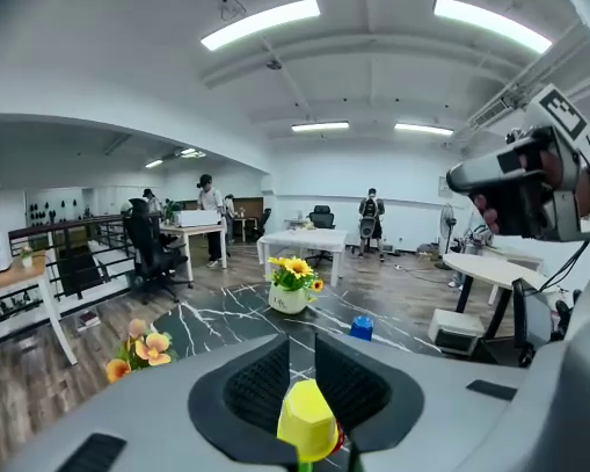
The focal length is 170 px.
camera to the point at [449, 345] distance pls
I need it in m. 0.947 metres
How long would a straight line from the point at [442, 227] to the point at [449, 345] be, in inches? 135.5 inches
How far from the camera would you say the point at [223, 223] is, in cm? 317.2 centimetres
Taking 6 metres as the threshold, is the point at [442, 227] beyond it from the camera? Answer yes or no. no
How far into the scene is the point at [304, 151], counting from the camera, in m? 5.173 metres
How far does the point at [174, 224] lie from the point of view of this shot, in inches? 105.8 inches
